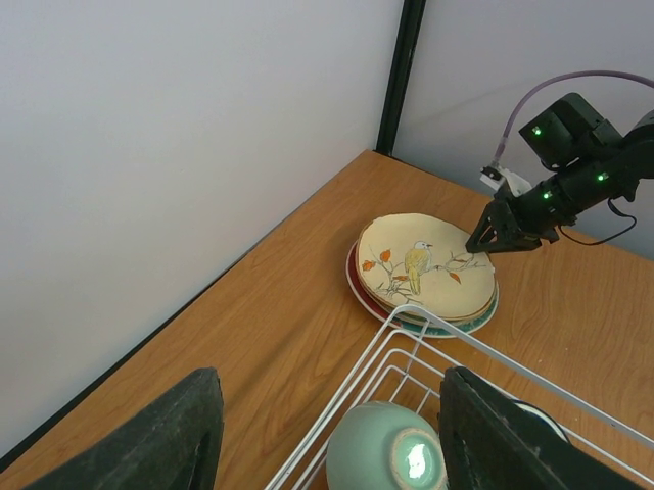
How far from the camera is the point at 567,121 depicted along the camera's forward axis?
443 millimetres

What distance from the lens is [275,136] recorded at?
544mm

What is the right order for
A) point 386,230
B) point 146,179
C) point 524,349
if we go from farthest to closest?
point 386,230, point 524,349, point 146,179

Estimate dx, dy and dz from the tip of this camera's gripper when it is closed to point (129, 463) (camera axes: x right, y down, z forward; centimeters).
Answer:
(-2.9, -0.4, -3.9)

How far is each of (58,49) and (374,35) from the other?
0.504 meters

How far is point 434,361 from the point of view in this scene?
19.72 inches

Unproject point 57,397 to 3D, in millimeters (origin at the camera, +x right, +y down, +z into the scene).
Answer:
(-283, 162, 421)

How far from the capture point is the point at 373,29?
64.1 cm

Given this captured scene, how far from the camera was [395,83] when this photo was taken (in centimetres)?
78.2

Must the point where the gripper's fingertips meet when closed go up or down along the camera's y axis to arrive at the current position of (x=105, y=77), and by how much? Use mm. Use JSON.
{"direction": "up", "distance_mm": 169}

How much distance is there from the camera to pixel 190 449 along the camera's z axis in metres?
0.078

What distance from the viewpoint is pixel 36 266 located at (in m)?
0.335

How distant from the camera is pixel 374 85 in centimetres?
73.4

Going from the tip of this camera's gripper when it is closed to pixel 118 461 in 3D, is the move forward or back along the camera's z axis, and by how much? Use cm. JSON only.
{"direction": "back", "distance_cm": 4.0}

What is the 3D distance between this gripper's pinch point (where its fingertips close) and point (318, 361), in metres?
0.408

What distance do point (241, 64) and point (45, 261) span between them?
0.274 m

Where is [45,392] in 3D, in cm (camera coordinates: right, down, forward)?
(-28.4, 14.9, 40.3)

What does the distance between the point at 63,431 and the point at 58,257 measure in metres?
0.197

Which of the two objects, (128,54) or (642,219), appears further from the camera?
(642,219)

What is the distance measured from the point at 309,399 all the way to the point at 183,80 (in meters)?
0.361

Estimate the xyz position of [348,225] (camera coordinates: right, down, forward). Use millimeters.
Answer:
(42, -35, 669)

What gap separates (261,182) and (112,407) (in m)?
0.330

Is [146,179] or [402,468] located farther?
[146,179]

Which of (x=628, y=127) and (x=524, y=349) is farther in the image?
(x=628, y=127)

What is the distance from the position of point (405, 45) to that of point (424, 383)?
593mm

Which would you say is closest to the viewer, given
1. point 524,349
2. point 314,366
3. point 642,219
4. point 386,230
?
point 314,366

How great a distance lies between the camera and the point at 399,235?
0.597 m
